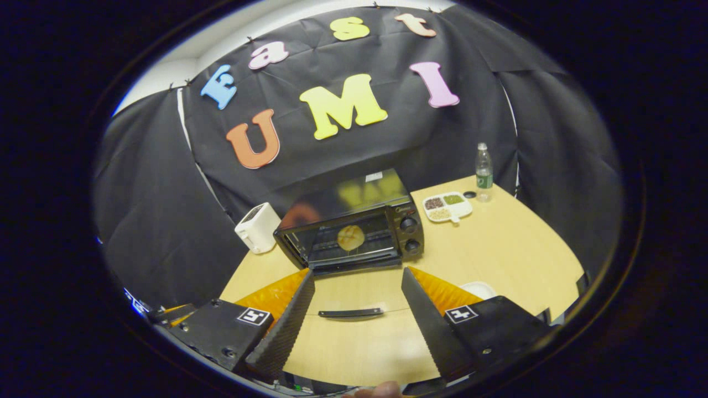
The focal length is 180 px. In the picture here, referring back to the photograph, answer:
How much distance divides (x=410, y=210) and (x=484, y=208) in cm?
33.7

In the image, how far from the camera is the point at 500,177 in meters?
0.771

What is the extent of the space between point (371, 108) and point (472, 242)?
0.731 metres

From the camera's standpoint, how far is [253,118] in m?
0.708

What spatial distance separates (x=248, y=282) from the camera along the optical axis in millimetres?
505

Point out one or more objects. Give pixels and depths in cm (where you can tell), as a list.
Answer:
- roll (351,237): 50.2 cm
- door handle (351,313): 31.9 cm
- divided snack tray (447,207): 53.4 cm
- white plate (478,288): 26.9 cm
- water bottle (483,171)

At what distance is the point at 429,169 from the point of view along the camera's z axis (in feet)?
2.615

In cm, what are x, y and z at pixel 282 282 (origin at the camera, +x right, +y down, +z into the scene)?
(-5.5, 6.9, 11.6)

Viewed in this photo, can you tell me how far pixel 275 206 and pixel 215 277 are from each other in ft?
2.119

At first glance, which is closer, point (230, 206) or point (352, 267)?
point (352, 267)

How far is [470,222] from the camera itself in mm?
456

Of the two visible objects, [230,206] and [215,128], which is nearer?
[215,128]

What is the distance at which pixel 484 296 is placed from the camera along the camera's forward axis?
0.245 meters

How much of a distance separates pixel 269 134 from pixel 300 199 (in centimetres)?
47.9

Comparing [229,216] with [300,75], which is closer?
[300,75]

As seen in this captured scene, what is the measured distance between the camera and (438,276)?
346 mm

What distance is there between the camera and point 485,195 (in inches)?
19.24

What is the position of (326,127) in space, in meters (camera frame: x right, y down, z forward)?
(-0.135, -0.400, 0.756)
